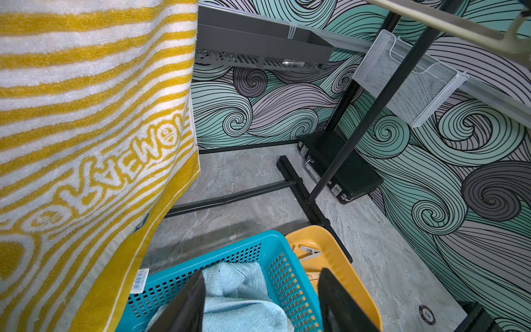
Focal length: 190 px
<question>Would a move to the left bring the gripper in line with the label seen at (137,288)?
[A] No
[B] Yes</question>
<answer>[B] Yes</answer>
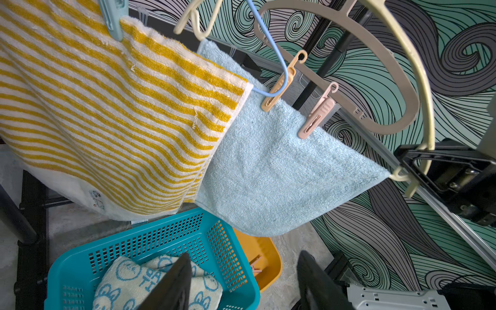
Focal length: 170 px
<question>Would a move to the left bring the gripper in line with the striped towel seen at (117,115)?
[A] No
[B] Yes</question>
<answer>[B] Yes</answer>
